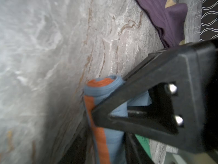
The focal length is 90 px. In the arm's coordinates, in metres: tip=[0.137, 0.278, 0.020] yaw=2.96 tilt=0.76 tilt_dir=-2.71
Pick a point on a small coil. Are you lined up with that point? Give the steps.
Small coil: pixel (100, 87)
Where the gripper would land if lowered vertically: (104, 132)
Gap right in the picture ≈ -0.010 m
Gap up in the picture ≈ 0.046 m
Picture right, in the arm's axes = (cos(yaw), sin(yaw)) = (cos(2.96), sin(2.96)) = (-0.984, 0.181)
Picture up, in the arm's axes = (-sin(yaw), cos(yaw)) = (-0.181, -0.984)
Move = gap right × picture right + gap up × picture up = -0.010 × (-0.984, 0.181) + 0.046 × (-0.181, -0.984) = (0.002, -0.047) m
Goal = tip + move = (0.137, 0.278) + (0.002, -0.047) = (0.139, 0.231) m
Distance to move = √(0.002² + (-0.047)²) = 0.047 m
Lined up (within 0.02 m)? 0.047 ≥ 0.02, so no
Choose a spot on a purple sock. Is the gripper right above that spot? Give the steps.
Purple sock: pixel (169, 18)
Where the gripper would land if lowered vertically: (104, 132)
Gap right in the picture ≈ 0.172 m
Gap up in the picture ≈ 0.164 m
Picture right, in the arm's axes = (cos(yaw), sin(yaw)) = (cos(2.96), sin(2.96)) = (-0.984, 0.181)
Picture up, in the arm's axes = (-sin(yaw), cos(yaw)) = (-0.181, -0.984)
Move = gap right × picture right + gap up × picture up = 0.172 × (-0.984, 0.181) + 0.164 × (-0.181, -0.984) = (-0.199, -0.130) m
Goal = tip + move = (0.137, 0.278) + (-0.199, -0.130) = (-0.062, 0.148) m
Distance to move = √((-0.199)² + (-0.130)²) = 0.238 m
Lined up (within 0.02 m)? 0.238 ≥ 0.02, so no
